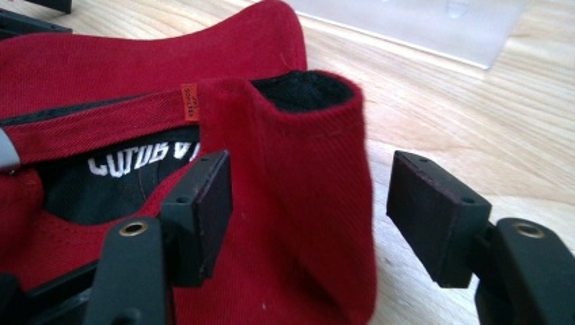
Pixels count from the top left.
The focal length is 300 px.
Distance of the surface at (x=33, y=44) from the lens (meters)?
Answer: approximately 0.17 meters
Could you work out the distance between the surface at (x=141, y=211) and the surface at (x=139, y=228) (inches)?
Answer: approximately 3 inches
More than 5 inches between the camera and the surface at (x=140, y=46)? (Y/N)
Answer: Y
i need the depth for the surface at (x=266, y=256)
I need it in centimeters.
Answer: approximately 10 centimeters
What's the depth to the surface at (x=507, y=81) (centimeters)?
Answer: approximately 16 centimeters
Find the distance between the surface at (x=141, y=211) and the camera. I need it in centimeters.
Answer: approximately 12 centimeters
